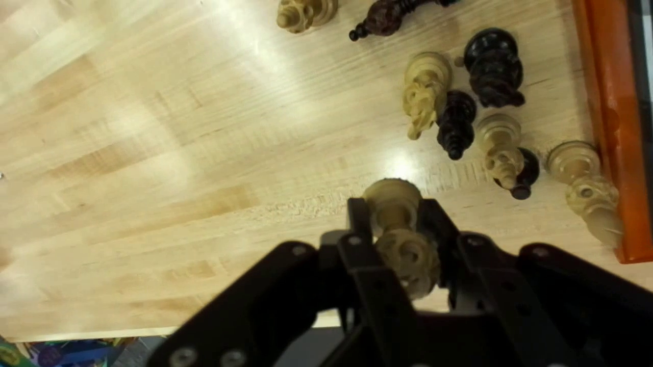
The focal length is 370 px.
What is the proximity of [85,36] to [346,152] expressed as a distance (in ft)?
0.77

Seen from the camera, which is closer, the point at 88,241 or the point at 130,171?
the point at 130,171

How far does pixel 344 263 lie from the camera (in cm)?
11.3

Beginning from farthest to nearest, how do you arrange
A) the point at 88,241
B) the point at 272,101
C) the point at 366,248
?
1. the point at 88,241
2. the point at 272,101
3. the point at 366,248

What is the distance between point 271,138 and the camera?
0.31m

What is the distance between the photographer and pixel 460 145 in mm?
207

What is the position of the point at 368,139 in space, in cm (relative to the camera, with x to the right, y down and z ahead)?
(3.1, -3.4, 28.6)

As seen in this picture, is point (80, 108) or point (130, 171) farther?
point (130, 171)

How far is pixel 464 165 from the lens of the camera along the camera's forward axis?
0.906ft

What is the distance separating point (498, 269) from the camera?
0.10 metres

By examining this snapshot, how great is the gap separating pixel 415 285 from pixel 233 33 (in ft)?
0.73

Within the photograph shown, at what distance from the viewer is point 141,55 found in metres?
0.30

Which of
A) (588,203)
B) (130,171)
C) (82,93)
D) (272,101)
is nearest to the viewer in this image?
(588,203)

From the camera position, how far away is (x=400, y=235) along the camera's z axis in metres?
0.14

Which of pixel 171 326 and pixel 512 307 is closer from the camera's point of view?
pixel 512 307

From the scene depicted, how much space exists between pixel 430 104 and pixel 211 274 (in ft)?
1.14

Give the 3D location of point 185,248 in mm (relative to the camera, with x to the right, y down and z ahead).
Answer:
(-159, 73, 420)

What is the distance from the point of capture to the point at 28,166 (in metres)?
0.42

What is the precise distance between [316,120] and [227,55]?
82mm

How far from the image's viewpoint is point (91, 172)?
39.4cm

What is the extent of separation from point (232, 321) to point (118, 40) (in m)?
0.29

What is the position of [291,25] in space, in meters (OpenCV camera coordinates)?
(-0.020, -0.086, 0.202)

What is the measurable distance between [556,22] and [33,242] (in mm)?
625
